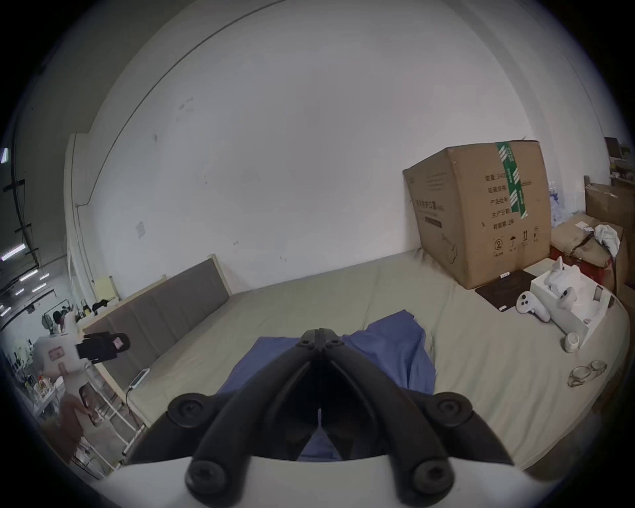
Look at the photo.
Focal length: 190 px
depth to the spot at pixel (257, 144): 1.111 metres.
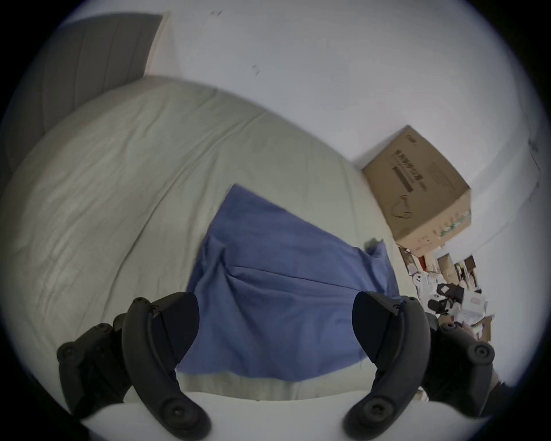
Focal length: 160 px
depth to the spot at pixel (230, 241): 0.250 metres.
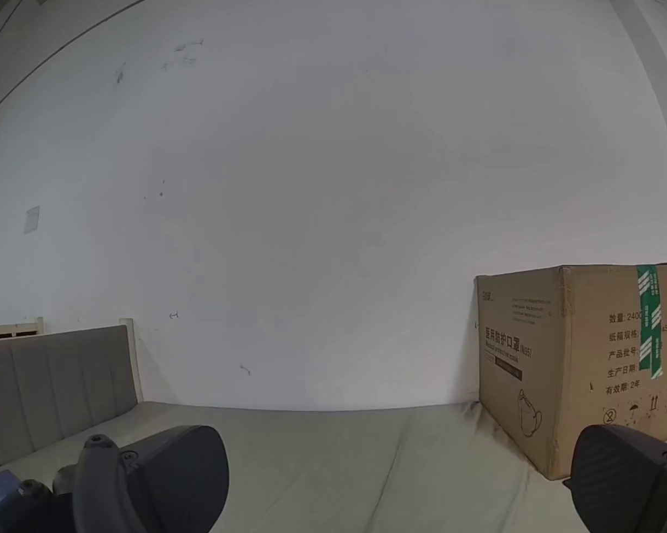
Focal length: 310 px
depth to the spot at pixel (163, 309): 1.272 metres.
